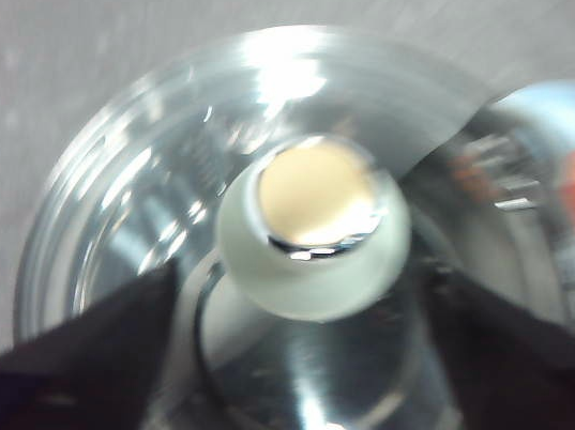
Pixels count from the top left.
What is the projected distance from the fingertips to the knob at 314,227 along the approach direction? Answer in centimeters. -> 3.8
